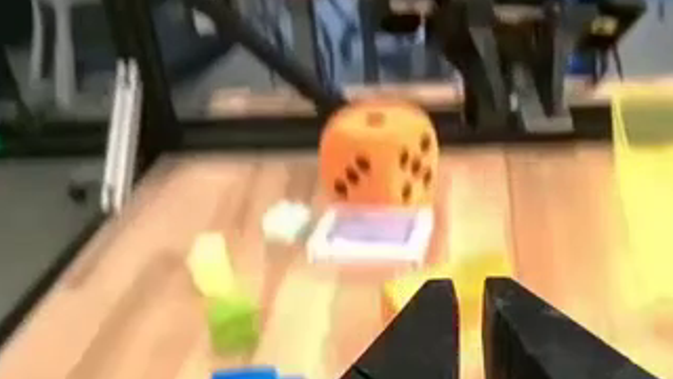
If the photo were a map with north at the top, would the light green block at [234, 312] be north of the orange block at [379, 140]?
No.
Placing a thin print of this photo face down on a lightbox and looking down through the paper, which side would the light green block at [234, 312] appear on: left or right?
Right.
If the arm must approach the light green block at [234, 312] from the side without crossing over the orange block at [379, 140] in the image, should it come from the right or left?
Left.
